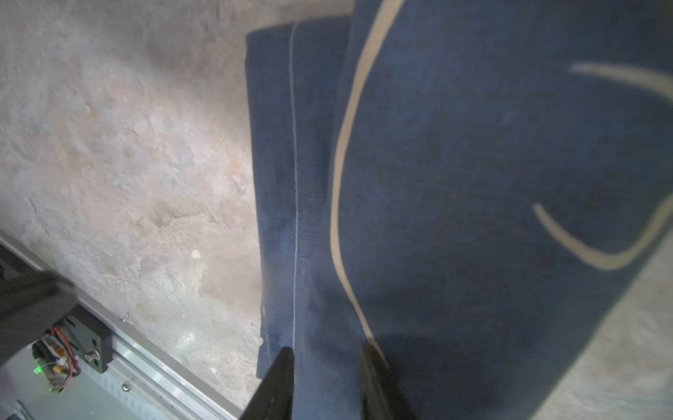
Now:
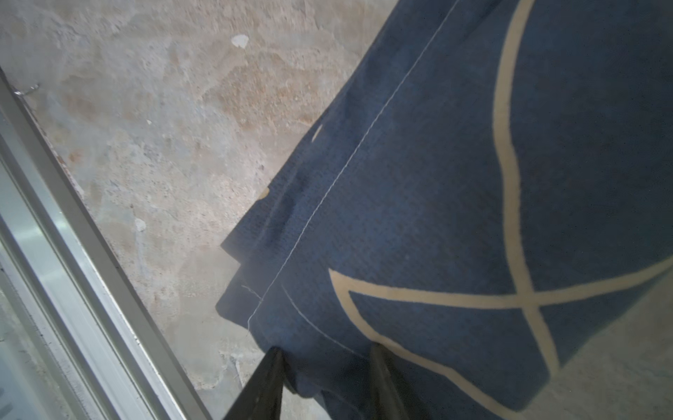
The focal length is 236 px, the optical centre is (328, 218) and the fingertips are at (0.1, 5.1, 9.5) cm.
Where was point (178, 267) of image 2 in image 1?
[244, 388]
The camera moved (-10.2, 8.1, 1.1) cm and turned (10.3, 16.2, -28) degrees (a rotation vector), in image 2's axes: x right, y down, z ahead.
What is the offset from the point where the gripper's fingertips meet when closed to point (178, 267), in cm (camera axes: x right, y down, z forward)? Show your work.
In image 1: (244, 388)
Lens distortion: small, but non-square pixels can throw off triangulation
Depth ≈ 13.9 cm
Right of the camera ≈ -8.8 cm
Down from the camera ≈ 2.7 cm
Offset = (right, down, depth) − fingertips = (-8.8, 2.7, 13.9) − (0.1, 5.1, 9.5) = (-8.9, -2.4, 4.4) cm
Between the fingers? no
